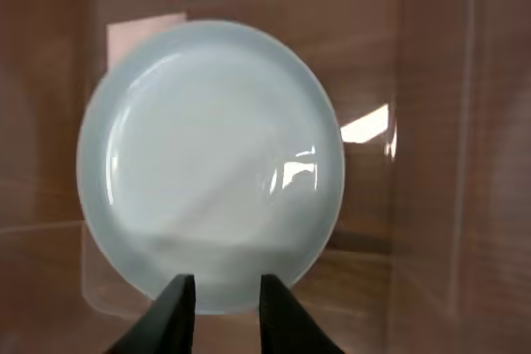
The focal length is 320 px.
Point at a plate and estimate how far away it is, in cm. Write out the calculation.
Pixel: (208, 156)
Edge pixels: (210, 21), (210, 313)
Size in pixels = 313 - 21 = 292 px
Actual size: about 18.1 cm
Distance from the camera = focal length * actual size / size in pixels = 320 * 18.1 / 292 = 19.8 cm
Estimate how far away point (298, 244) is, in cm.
18.8
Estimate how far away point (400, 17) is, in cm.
18.2
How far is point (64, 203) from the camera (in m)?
0.28
